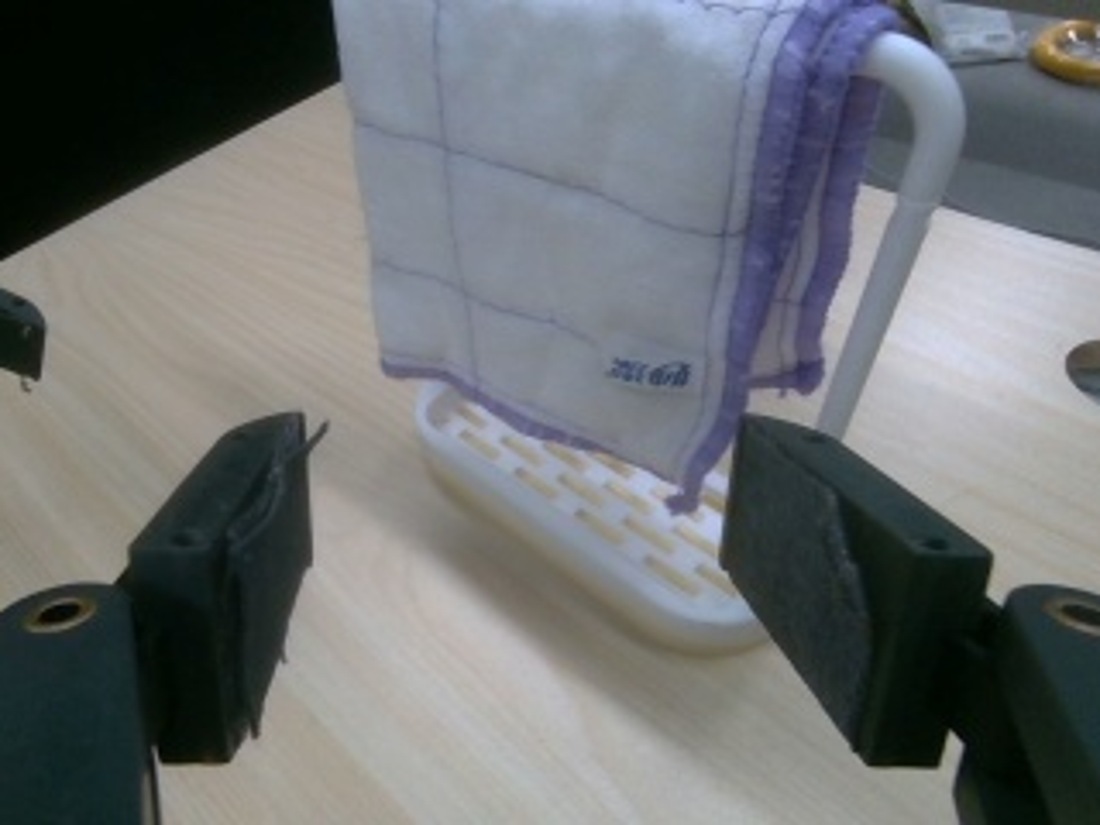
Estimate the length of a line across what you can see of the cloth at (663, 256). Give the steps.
Real size ≈ 13.8 cm
Edges: (372, 256), (843, 256)
Size in pixels = 843 - 372 = 471 px
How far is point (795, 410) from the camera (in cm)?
32.1
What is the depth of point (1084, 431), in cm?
29.6
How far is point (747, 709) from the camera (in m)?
0.241
